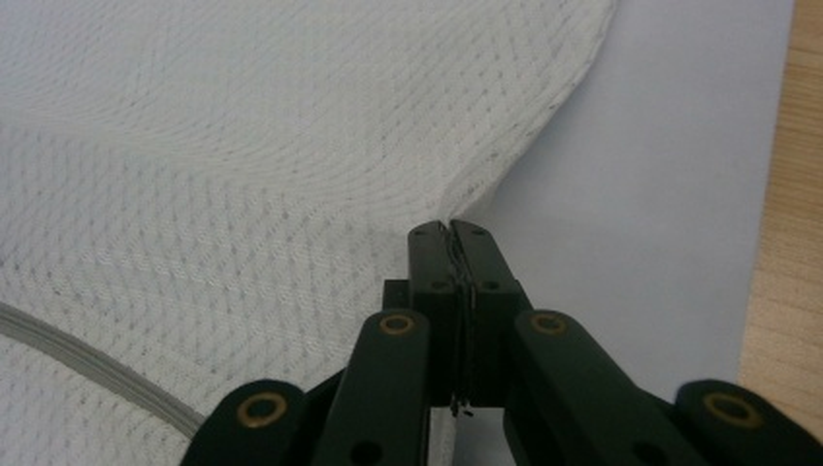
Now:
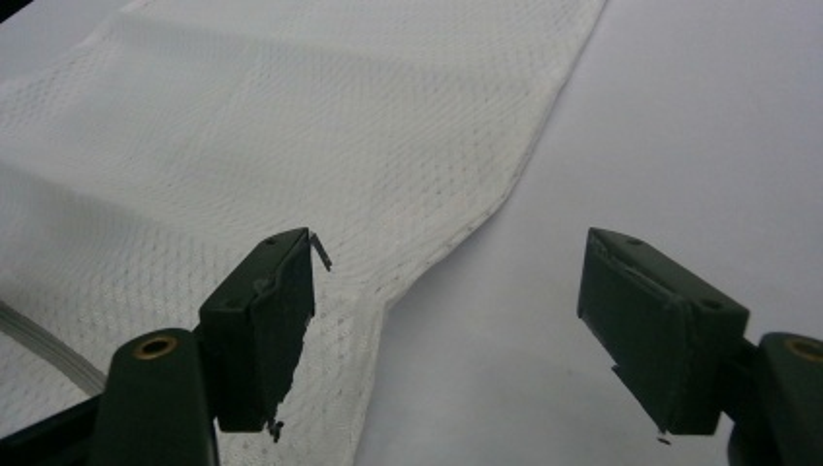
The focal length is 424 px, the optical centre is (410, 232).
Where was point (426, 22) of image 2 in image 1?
out of view
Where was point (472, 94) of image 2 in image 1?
out of view
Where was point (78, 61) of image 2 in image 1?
out of view
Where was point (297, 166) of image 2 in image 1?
[115, 35]
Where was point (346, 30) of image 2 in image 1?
out of view
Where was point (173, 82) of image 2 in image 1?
out of view
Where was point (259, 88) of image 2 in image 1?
out of view
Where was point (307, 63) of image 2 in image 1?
out of view
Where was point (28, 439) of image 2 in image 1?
on the gripper
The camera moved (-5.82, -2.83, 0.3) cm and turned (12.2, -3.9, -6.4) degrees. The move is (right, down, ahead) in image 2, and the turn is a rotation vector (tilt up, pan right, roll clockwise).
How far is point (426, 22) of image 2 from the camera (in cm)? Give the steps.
Same point in image 1: out of view, so can't triangulate
Depth by eye ~ 26.8 cm
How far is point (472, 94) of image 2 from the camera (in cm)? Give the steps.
Same point in image 1: out of view, so can't triangulate
Depth by eye ~ 22.6 cm
